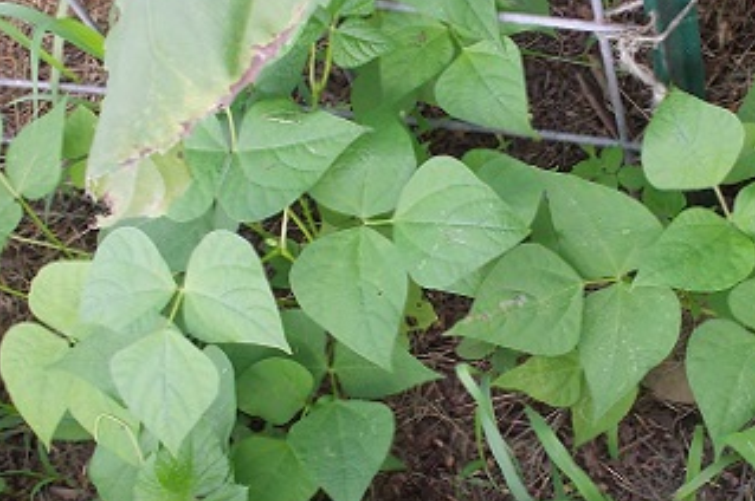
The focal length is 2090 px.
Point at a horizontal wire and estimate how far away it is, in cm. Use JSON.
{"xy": [540, 22], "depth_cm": 140.2}
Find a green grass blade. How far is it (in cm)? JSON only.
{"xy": [495, 436], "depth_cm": 144.9}
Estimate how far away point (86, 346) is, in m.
1.438
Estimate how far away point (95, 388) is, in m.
1.460
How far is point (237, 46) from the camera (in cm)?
102.0
